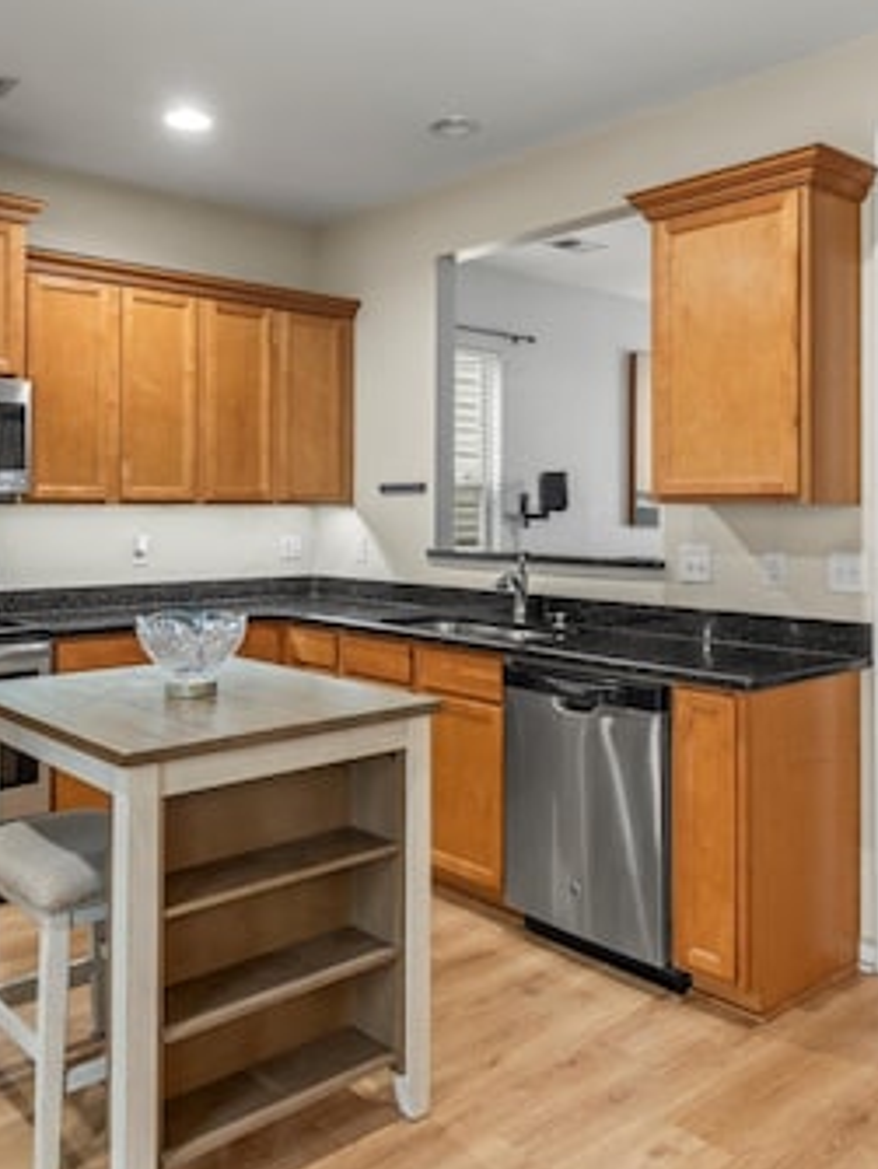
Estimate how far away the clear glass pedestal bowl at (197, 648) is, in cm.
241.2
